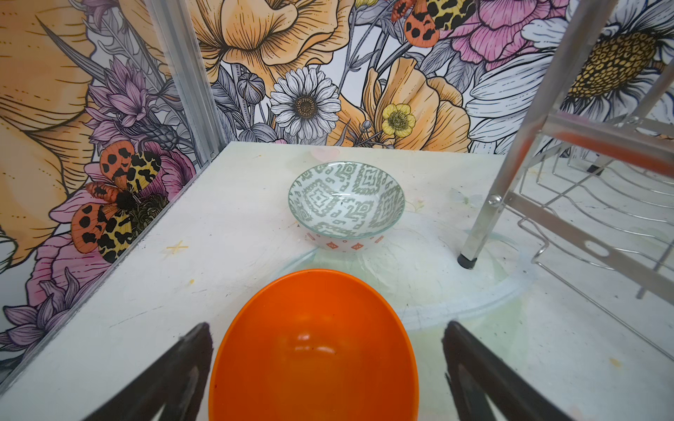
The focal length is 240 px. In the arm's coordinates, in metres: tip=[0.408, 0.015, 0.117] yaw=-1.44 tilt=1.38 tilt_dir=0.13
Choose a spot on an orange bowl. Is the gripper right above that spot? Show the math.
Orange bowl: at (314, 357)
Where the gripper would land: (328, 411)
Offset right in the picture ≈ -0.009 m
Offset up in the picture ≈ 0.027 m
Picture right, in the arm's axes = (cos(yaw), sin(yaw)) = (cos(-1.44), sin(-1.44)) = (0.130, -0.991)
Picture up, in the arm's axes = (-sin(yaw), cos(yaw)) = (0.991, 0.130)
Move = offset right · picture right + offset up · picture up = -0.009 · (0.130, -0.991) + 0.027 · (0.991, 0.130) = (0.026, 0.012) m
Target = tip + move = (0.408, 0.015) + (0.026, 0.012) = (0.434, 0.027) m
Length of the move = √(0.026² + 0.012²) = 0.029 m
Lined up (within 0.02 m)? 0.029 ≥ 0.02, so no
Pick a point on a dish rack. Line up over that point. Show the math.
Dish rack: at (595, 206)
Where the gripper would land: (328, 411)
Offset right in the picture ≈ 0.355 m
Offset up in the picture ≈ 0.195 m
Picture right, in the arm's axes = (cos(yaw), sin(yaw)) = (cos(-1.44), sin(-1.44)) = (0.130, -0.991)
Picture up, in the arm's axes = (-sin(yaw), cos(yaw)) = (0.991, 0.130)
Move = offset right · picture right + offset up · picture up = 0.355 · (0.130, -0.991) + 0.195 · (0.991, 0.130) = (0.239, -0.326) m
Target = tip + move = (0.408, 0.015) + (0.239, -0.326) = (0.647, -0.311) m
Length of the move = √(0.239² + (-0.326)²) = 0.404 m
Lined up already (within 0.02 m)? 0.404 ≥ 0.02, so no
